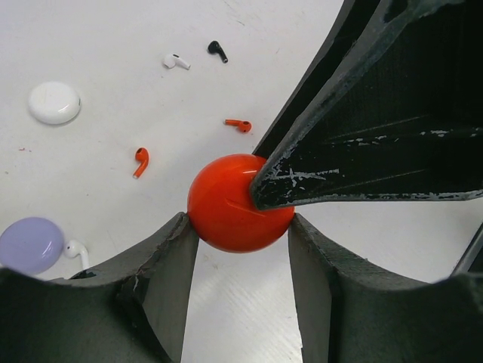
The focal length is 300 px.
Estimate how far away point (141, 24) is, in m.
0.387
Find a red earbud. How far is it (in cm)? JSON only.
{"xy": [141, 154], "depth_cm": 30.8}
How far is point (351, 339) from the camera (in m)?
0.063
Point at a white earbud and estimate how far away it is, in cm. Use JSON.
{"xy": [72, 249], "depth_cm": 26.5}
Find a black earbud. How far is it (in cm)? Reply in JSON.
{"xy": [215, 48], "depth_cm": 38.6}
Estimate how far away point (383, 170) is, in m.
0.107
